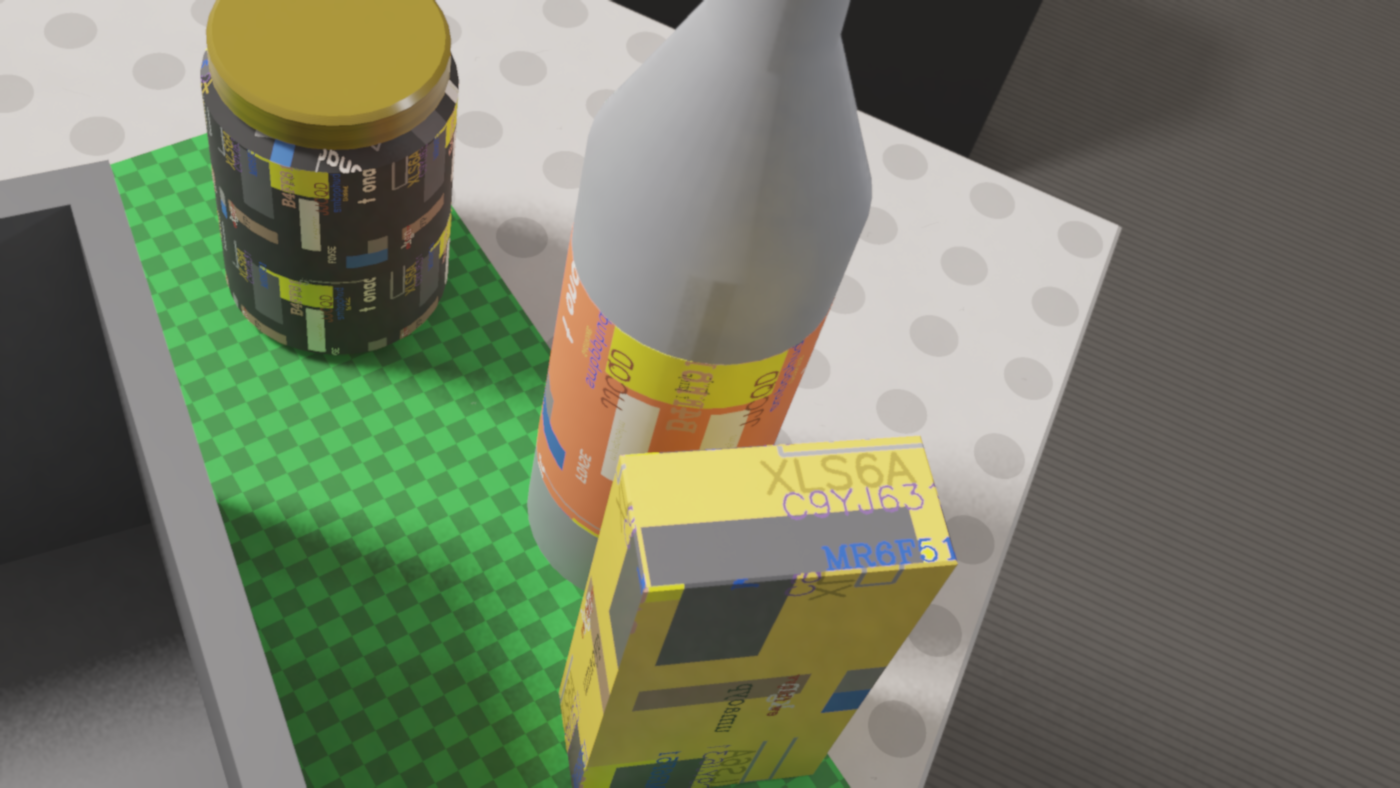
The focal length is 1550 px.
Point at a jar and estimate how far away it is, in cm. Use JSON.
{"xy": [332, 164], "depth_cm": 48.0}
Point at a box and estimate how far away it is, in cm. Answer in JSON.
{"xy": [746, 608], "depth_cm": 38.6}
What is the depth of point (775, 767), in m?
0.50
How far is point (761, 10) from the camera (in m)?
0.34
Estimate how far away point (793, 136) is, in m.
0.36
